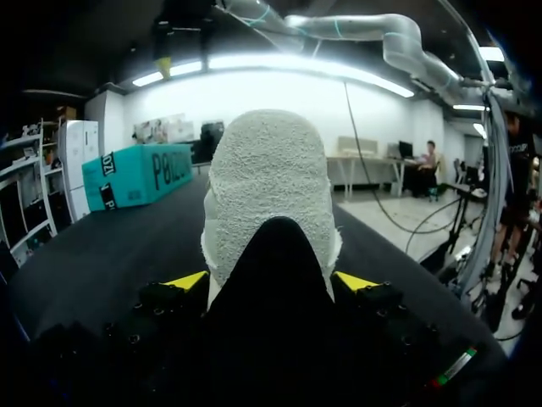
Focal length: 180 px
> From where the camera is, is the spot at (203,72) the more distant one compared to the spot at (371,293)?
Yes.
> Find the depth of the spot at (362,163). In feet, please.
9.9 feet.
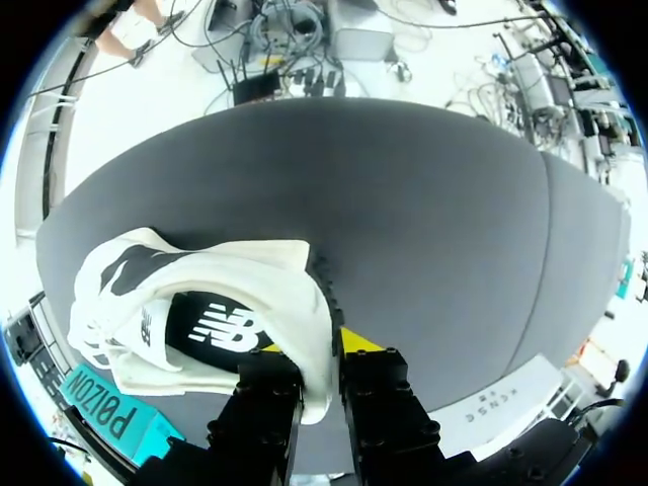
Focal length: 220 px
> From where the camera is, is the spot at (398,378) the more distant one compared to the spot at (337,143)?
No.
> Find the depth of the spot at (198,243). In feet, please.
0.5 feet.
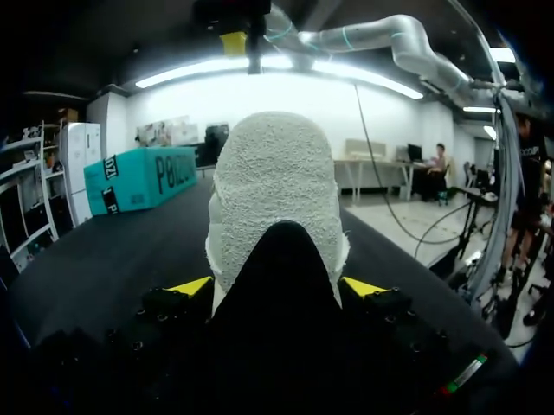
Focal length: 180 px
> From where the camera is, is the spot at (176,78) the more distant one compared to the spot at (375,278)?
Yes.
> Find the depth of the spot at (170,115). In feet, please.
8.4 feet.
